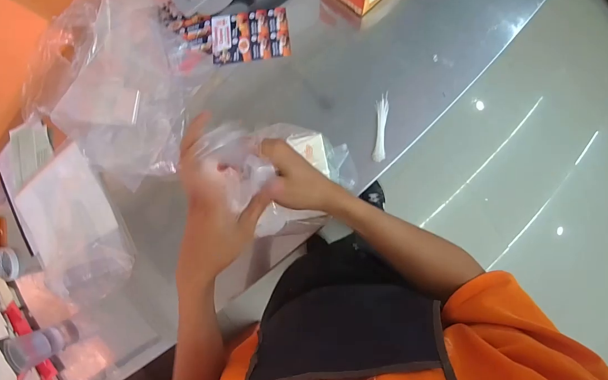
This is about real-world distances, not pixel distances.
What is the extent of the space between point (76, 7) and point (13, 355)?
2.587 ft

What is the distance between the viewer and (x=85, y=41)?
596 mm

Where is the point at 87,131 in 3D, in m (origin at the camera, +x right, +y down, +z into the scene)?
(-0.436, -0.122, 0.592)

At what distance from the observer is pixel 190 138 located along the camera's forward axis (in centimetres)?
32.9

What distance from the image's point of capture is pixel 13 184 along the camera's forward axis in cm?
62.4

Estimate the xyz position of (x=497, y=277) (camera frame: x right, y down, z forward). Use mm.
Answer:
(237, 103, 358)

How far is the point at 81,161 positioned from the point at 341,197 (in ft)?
1.750

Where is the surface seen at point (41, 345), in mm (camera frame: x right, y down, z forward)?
(-570, 359, 544)

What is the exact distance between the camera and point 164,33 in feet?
1.908

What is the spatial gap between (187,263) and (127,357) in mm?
482

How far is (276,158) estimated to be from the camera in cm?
37.2

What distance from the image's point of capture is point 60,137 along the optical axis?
61.2cm

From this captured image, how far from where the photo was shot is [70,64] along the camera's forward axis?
602 mm

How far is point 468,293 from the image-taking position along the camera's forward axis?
0.347 meters

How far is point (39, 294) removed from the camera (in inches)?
24.77
